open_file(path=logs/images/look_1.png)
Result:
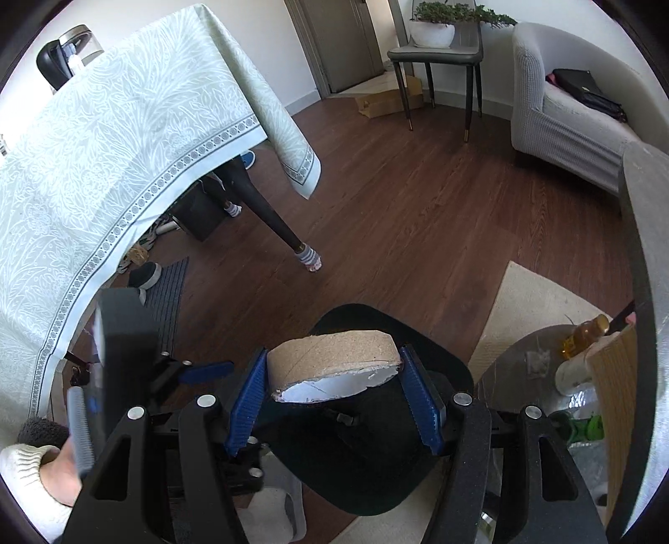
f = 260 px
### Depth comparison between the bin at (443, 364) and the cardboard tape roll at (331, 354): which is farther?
bin

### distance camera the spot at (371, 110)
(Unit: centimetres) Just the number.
124.2

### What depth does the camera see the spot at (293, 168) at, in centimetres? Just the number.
42.4

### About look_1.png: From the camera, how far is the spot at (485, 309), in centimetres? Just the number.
54.8

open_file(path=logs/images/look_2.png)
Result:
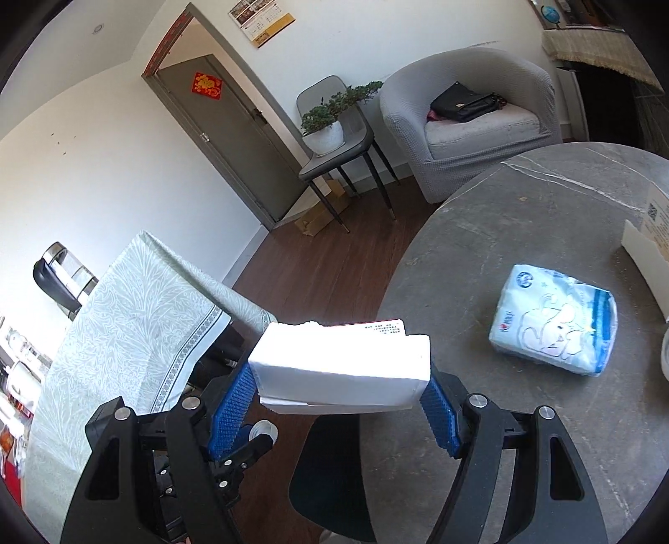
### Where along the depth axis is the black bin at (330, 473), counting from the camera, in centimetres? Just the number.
42.6

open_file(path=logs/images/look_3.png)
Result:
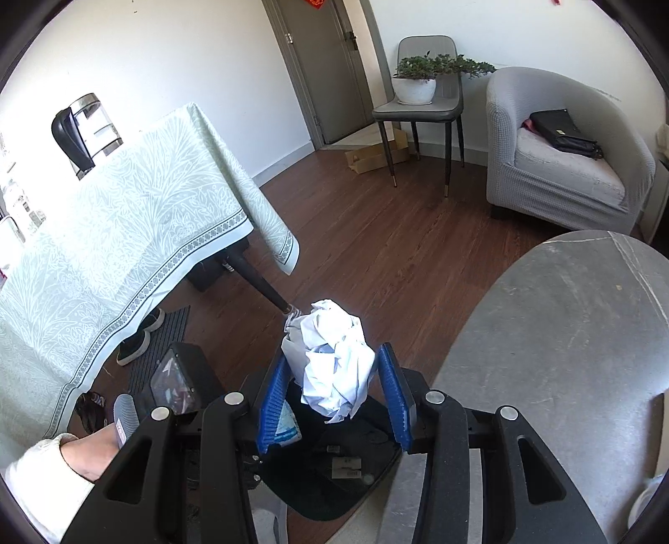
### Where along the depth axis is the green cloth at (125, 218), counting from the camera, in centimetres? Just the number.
31.7

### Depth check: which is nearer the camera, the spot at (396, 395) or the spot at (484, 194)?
spot at (396, 395)

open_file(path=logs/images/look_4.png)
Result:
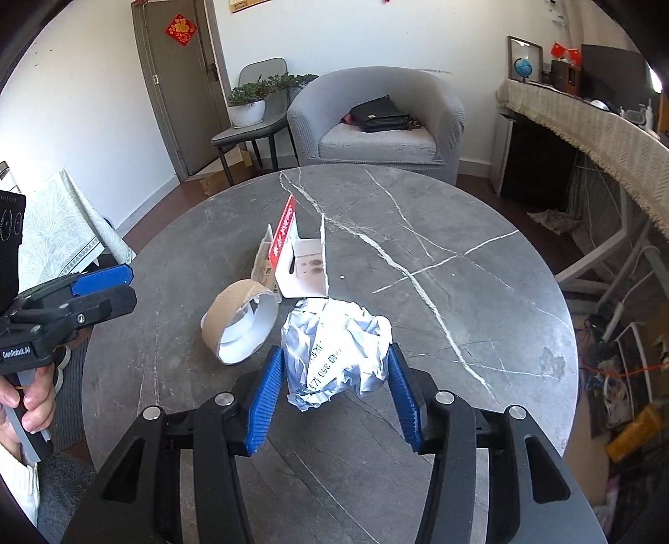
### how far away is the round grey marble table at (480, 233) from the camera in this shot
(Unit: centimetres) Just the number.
22.1

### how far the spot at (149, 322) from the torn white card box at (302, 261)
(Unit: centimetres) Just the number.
15.9

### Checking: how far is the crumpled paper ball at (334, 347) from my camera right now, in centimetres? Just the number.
10.6

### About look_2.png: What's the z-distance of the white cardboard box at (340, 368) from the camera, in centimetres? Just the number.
9.2

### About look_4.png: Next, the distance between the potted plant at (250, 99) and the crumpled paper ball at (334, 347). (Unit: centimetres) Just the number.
135.6

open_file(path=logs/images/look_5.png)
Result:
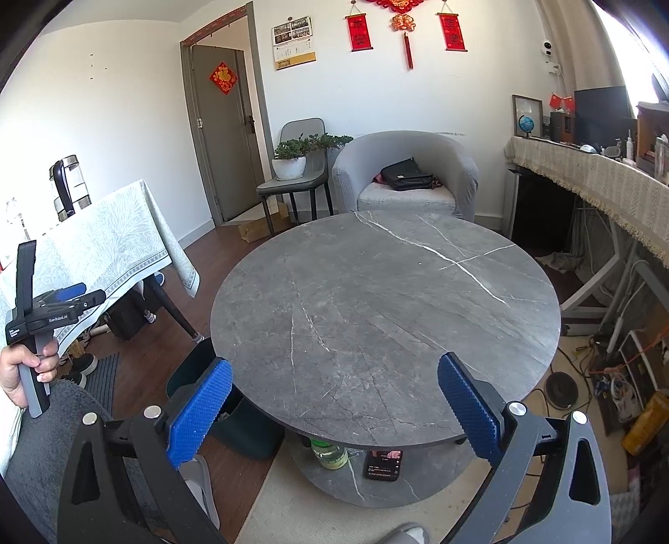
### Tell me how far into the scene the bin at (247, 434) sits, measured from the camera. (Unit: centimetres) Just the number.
48.2

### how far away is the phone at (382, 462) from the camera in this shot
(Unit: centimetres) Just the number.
42.8

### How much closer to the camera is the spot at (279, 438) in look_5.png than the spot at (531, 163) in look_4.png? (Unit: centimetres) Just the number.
35.8

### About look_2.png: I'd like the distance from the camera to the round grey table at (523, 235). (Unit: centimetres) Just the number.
16.6

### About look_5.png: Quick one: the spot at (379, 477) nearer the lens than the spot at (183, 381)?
Yes.

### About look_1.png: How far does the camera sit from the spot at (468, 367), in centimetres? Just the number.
48.9

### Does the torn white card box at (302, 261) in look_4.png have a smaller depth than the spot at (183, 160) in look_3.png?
Yes.

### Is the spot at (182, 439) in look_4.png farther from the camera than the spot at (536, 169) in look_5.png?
No.

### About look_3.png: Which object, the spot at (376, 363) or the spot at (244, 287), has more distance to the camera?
spot at (244, 287)

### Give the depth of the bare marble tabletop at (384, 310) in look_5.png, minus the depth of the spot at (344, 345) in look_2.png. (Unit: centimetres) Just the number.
17.5

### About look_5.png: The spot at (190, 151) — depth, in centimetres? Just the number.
191.2

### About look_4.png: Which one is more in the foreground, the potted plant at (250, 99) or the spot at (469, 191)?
potted plant at (250, 99)

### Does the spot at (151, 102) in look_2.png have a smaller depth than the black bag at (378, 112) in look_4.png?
No.

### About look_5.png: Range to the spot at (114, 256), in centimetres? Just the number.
52.5

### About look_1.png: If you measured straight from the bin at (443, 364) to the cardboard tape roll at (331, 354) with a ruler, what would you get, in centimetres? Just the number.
24.0

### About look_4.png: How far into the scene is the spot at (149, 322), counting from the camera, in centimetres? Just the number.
19.4

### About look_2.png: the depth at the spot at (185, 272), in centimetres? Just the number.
48.9

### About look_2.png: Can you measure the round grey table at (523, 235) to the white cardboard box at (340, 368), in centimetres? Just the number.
18.4

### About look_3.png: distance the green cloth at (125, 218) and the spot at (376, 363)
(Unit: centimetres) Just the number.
44.8

